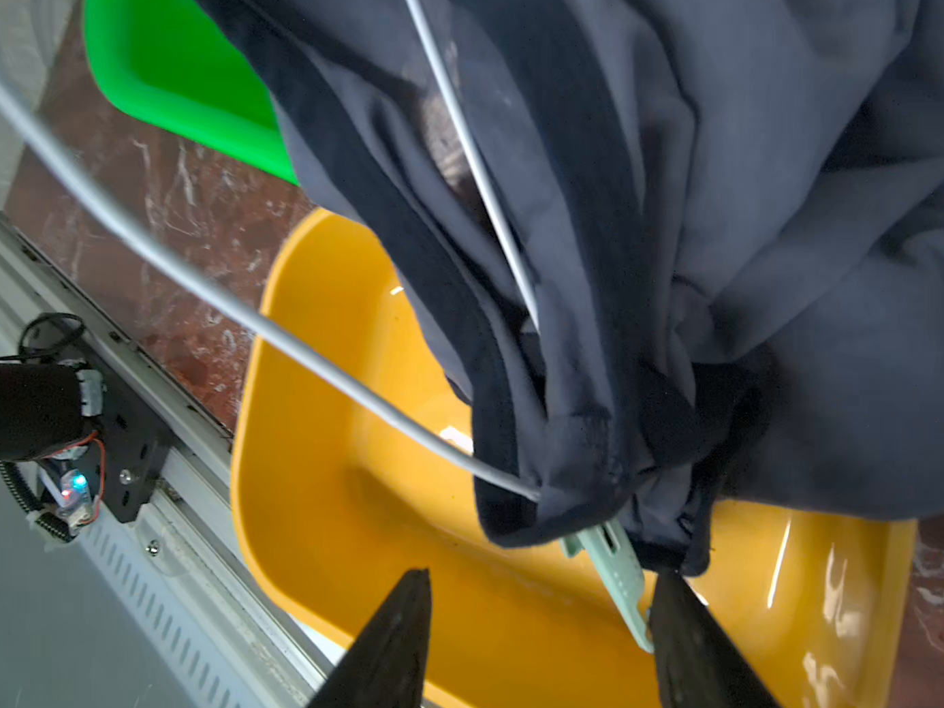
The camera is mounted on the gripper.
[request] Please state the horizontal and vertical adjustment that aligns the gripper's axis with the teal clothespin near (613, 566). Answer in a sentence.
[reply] It's 2cm to the right and 4cm down.
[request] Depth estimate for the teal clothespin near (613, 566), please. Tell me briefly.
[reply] 15cm.
